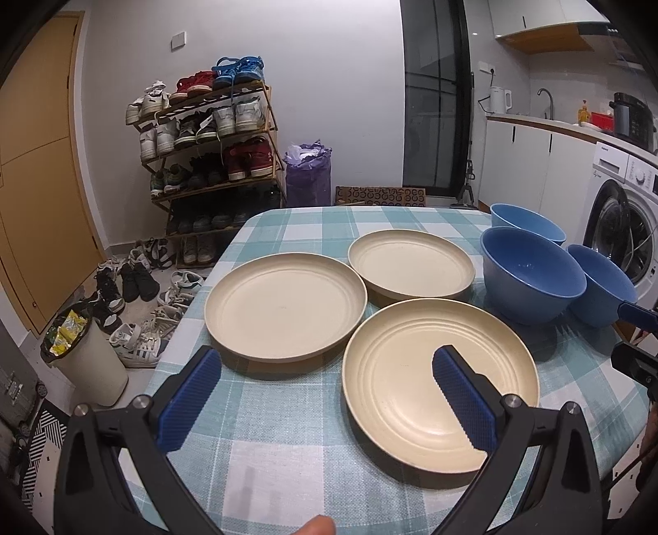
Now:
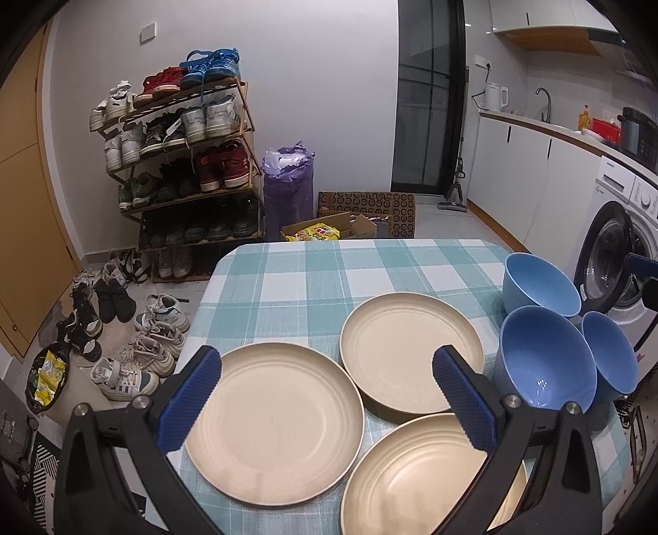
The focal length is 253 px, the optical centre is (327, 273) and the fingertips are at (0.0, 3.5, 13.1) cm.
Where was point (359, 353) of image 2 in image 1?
[364, 270]
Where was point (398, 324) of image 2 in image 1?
[399, 253]
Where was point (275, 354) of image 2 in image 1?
[292, 262]
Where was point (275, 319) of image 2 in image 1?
[295, 249]
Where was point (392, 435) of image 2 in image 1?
[393, 309]
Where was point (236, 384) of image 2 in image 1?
[256, 285]
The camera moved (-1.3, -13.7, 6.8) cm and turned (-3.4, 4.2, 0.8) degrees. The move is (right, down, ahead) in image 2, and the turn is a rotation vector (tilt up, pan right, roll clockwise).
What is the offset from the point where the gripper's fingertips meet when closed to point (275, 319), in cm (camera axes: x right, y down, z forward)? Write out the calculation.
Same point in image 1: (295, 249)
Lens distortion: small
Corrected for the turn = (295, 249) rotated by (3.4, -4.2, -0.8) degrees = (275, 234)
Disparity in y = 234 - 319 = -85 px
Pixels from centre = 234 - 273 = -39 px
Depth = (focal length * move down - pixels from centre * move ahead) / disparity = (253 * (-13.7) - (-39) * 6.8) / (-85) = (-3466.1 - (-265.2)) / (-85) = -3200.9 / (-85) = 37.7 cm
Right of the camera: about -7.9 cm
Down from the camera: about 7.1 cm
Offset = (right, down, depth) - fingertips = (-7.9, 7.1, 37.7) - (0.0, 3.5, 13.1) = (-7.9, 3.6, 24.6) cm
Between the fingers? no
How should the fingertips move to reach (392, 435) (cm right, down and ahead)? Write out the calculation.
Same point in image 1: (393, 309)
Lens distortion: too large to triangulate
Depth by eye: about 20.4 cm
Right of the camera: about 6.4 cm
Down from the camera: about 15.8 cm
Offset = (right, down, depth) - fingertips = (6.4, 15.8, 20.4) - (0.0, 3.5, 13.1) = (6.4, 12.3, 7.3) cm
Between the fingers? no
